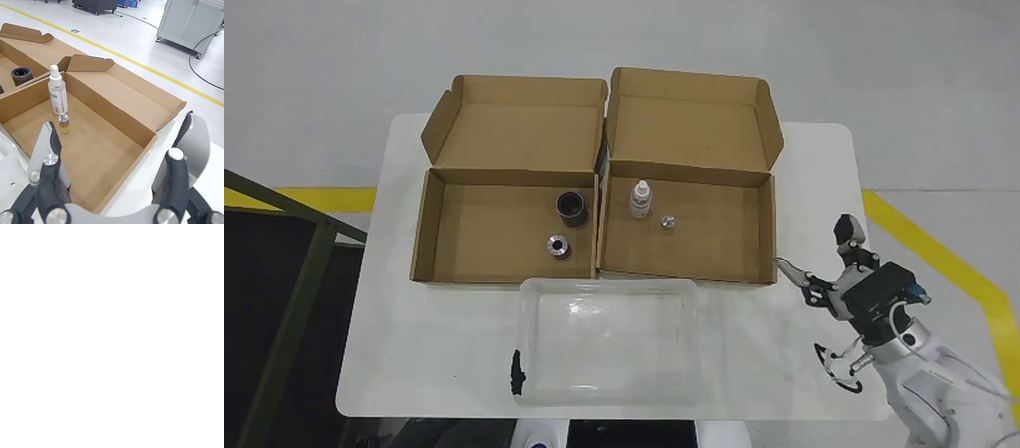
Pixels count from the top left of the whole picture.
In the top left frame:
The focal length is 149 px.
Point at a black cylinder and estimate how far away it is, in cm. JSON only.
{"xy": [21, 75], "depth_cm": 38.2}
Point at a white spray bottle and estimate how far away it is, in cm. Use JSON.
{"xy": [57, 93], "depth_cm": 35.2}
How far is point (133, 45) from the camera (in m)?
2.349
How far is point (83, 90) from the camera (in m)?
0.422
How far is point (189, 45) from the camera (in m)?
2.323
